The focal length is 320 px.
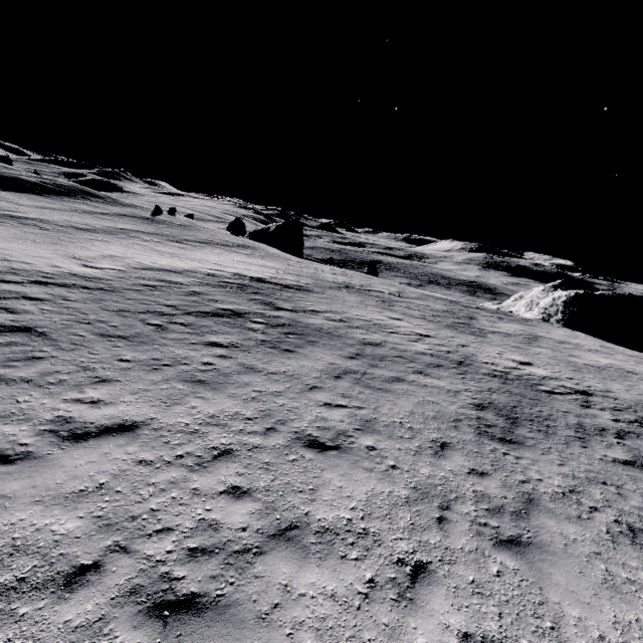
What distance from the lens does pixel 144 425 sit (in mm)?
7082

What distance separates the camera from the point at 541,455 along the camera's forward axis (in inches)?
368

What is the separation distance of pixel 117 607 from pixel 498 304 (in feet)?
186

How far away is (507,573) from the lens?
17.9 feet

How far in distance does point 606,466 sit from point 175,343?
14.2 meters

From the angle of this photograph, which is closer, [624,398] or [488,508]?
[488,508]

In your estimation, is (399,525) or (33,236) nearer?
(399,525)

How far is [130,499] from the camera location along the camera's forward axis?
17.4ft

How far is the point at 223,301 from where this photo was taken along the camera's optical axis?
17.3m

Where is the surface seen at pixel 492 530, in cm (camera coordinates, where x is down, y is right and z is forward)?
(410, 335, 629)

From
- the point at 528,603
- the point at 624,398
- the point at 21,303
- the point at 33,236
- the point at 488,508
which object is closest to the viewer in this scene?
the point at 528,603

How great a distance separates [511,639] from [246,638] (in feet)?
12.0

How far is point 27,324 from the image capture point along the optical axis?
408 inches

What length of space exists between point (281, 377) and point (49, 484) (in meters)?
6.25

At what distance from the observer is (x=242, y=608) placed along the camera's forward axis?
164 inches

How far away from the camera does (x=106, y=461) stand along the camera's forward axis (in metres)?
5.95

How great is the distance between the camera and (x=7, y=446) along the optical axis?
582 cm

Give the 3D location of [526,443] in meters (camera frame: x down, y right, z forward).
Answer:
(3.74, 6.30, 9.85)

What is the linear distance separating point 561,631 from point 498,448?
16.0 feet

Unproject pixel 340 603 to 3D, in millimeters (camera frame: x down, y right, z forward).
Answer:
(3921, 259, 4473)

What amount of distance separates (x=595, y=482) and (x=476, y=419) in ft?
10.5

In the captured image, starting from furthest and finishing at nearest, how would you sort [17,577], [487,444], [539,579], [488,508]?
[487,444] > [488,508] > [539,579] > [17,577]

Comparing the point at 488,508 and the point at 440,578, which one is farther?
the point at 488,508
